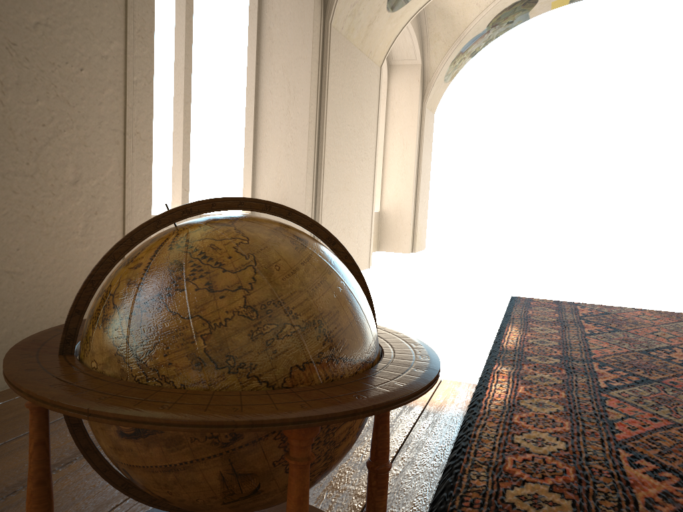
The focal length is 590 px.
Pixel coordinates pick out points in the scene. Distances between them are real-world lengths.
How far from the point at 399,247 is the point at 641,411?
41.7 feet

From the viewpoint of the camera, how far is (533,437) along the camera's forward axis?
146 inches

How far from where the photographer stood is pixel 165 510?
1.82 m

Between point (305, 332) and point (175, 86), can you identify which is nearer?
point (305, 332)

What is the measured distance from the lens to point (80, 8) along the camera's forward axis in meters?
4.49

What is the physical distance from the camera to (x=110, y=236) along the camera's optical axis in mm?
5019

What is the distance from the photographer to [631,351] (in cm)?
622

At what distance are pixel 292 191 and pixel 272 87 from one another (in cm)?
164

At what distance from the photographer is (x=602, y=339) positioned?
22.0ft

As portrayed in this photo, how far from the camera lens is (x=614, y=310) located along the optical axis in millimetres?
8755

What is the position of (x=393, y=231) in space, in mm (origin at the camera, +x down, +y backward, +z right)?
(-1035, -16920, 1479)

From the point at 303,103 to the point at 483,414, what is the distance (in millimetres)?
6359

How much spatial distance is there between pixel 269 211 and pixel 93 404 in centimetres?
80

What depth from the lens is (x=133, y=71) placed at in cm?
522

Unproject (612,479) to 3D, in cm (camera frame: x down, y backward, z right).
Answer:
(114, -320, 147)

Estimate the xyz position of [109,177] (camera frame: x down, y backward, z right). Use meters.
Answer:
(-0.76, -4.94, -1.94)

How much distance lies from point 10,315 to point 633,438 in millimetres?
4267

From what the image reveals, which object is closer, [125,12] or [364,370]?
[364,370]

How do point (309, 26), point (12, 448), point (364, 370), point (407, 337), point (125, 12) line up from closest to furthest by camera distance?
point (364, 370)
point (407, 337)
point (12, 448)
point (125, 12)
point (309, 26)

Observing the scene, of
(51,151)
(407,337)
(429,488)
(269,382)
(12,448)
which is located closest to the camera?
(269,382)

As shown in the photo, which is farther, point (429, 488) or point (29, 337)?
point (429, 488)

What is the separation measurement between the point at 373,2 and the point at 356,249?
4.52 meters

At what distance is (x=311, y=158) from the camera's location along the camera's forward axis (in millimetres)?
9321
